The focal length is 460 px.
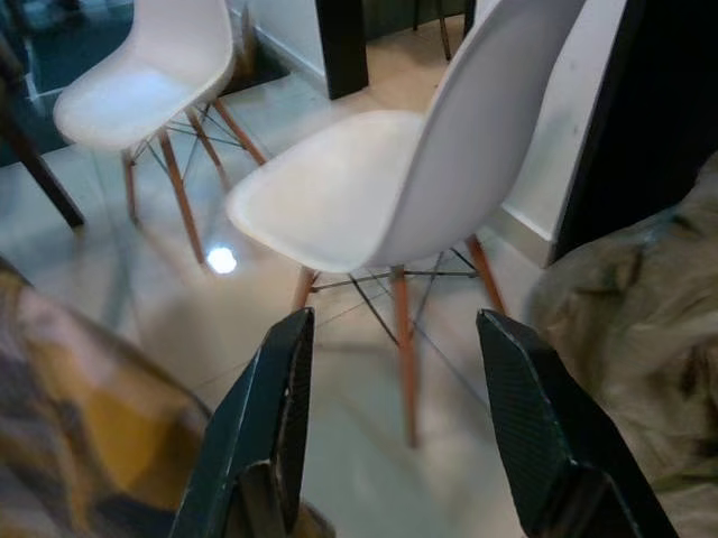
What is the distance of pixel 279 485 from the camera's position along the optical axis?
0.223 feet

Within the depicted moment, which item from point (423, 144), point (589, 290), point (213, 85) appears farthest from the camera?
point (213, 85)

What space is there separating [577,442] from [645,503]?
1.2 cm

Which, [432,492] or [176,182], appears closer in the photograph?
[432,492]

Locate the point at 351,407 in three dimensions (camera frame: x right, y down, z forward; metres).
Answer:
(-0.014, 0.293, 0.902)

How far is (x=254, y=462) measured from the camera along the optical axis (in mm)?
65

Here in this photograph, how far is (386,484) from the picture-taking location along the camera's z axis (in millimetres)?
803

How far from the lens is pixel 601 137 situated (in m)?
0.820

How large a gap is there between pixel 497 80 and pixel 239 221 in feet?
1.431

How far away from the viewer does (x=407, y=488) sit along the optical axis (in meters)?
0.795

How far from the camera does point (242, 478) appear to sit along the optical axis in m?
0.064

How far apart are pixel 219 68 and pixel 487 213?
0.726m

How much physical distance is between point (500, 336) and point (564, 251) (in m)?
0.998

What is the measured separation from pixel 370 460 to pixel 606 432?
832 millimetres

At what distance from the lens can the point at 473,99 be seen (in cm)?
45.3

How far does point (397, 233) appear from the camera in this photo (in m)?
0.532

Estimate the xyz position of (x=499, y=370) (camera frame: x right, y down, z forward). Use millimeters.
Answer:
(30, 24, 98)

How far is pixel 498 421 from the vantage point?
96 millimetres

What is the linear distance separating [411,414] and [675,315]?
0.463m

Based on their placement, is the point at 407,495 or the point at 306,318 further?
the point at 407,495

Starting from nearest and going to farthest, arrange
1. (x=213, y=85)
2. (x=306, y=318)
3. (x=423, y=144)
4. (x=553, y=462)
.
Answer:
1. (x=553, y=462)
2. (x=306, y=318)
3. (x=423, y=144)
4. (x=213, y=85)

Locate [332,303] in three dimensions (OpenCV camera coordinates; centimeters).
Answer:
(-6.1, 10.2, 107.3)
